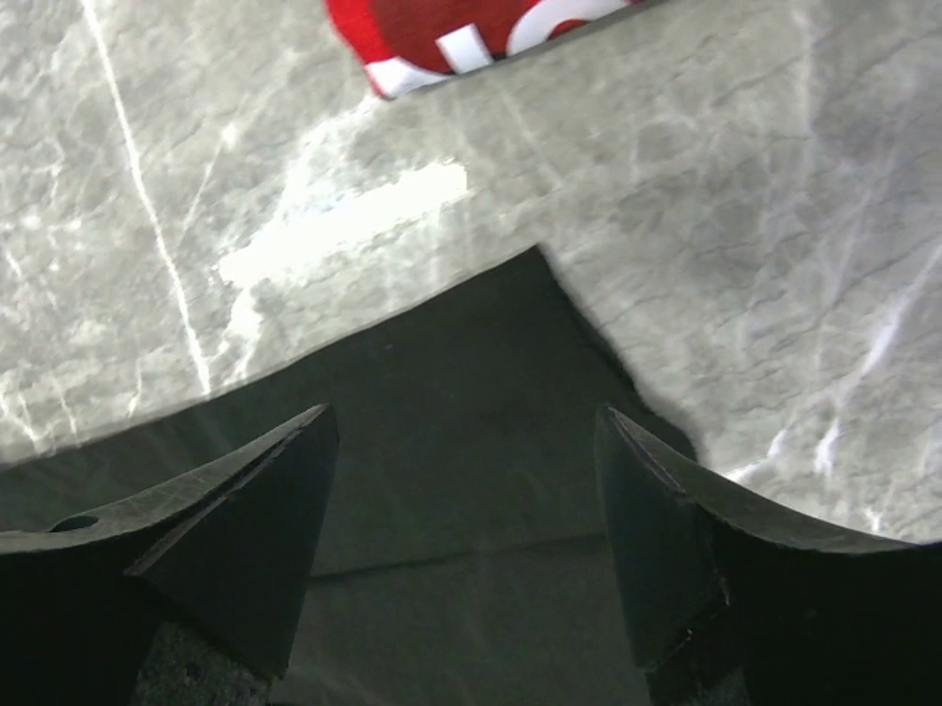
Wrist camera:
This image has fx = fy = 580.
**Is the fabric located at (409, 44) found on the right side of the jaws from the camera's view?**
Nope.

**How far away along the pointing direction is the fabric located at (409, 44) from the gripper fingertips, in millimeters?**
About 76 millimeters, forward only.

